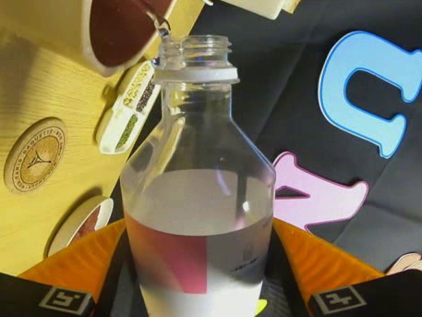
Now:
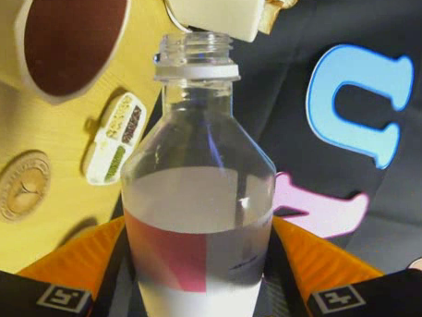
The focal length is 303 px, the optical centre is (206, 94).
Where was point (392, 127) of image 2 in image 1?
[400, 118]
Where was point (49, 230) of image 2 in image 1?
[59, 200]
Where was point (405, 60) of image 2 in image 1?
[419, 54]
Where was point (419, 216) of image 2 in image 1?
[415, 211]
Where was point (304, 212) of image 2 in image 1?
[305, 194]
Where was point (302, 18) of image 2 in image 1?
[323, 1]
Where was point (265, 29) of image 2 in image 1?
[289, 8]
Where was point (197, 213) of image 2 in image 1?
moved
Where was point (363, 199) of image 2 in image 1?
[363, 187]
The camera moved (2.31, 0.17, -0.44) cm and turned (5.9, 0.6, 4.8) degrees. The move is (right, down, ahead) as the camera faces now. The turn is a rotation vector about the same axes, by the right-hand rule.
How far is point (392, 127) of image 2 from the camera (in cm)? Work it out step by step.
Same point in image 1: (400, 118)
Lens distortion: too large to triangulate
Estimated depth ≈ 70.7 cm
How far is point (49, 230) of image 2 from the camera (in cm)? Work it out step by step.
Same point in image 1: (59, 200)
Lens distortion: too large to triangulate
Estimated depth ≈ 29.7 cm
